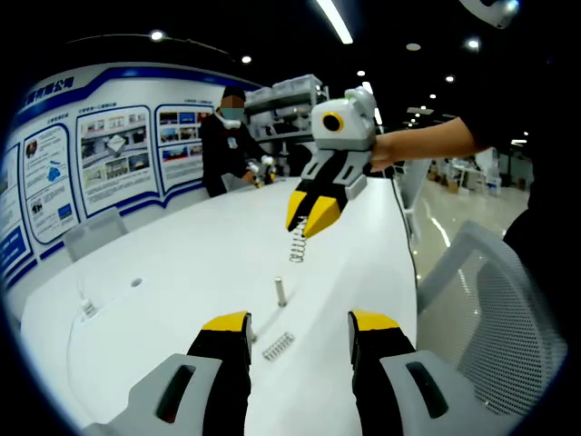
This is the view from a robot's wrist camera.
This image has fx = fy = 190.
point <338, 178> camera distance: 0.2 m
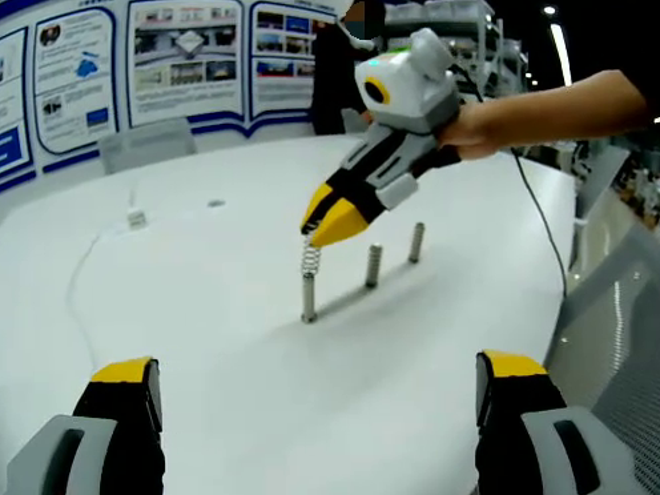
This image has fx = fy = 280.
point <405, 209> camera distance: 0.6 m
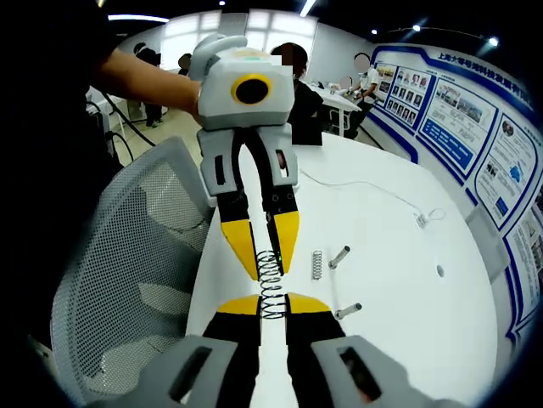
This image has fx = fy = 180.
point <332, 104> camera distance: 1.8 m
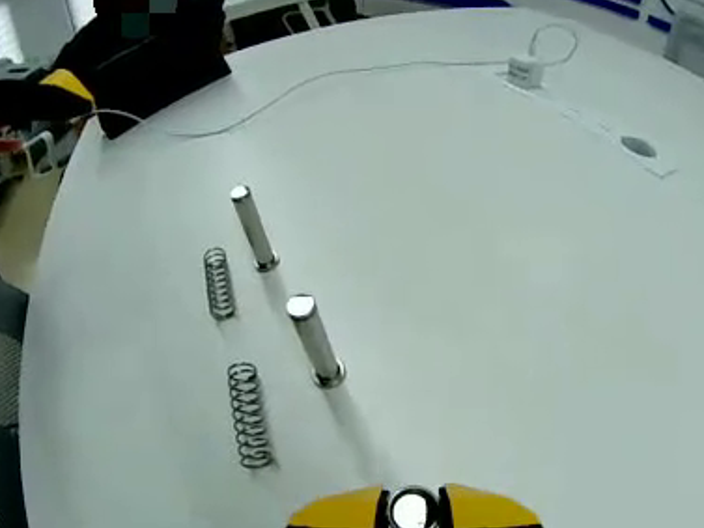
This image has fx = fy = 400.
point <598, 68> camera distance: 0.5 m
